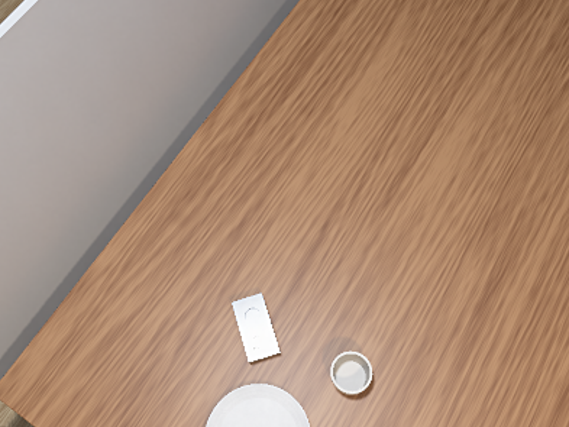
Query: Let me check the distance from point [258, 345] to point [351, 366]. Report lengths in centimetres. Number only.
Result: 20.4
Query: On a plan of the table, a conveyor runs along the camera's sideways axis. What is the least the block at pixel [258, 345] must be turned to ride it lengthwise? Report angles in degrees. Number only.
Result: 73
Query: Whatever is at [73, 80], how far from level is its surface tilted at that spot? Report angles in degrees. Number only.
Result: 90
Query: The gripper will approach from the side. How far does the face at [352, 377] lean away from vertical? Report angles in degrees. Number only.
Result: 90
